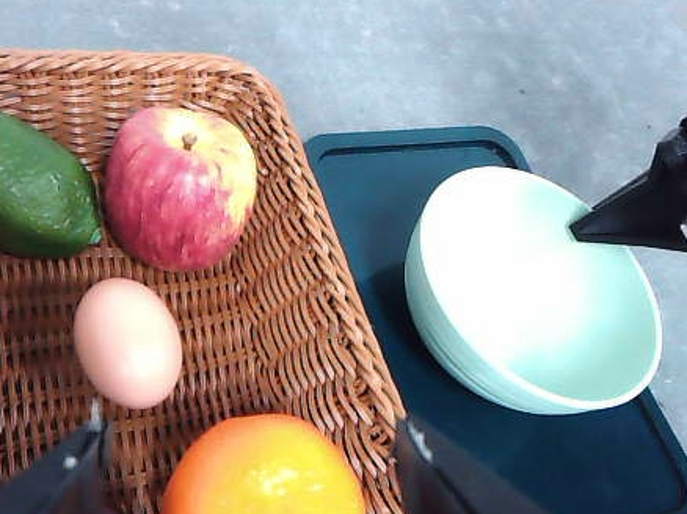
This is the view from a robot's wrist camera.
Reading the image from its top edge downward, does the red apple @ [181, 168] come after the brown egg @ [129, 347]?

no

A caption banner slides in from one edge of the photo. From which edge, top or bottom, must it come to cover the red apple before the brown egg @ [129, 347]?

top

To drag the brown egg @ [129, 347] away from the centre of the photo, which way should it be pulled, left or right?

left

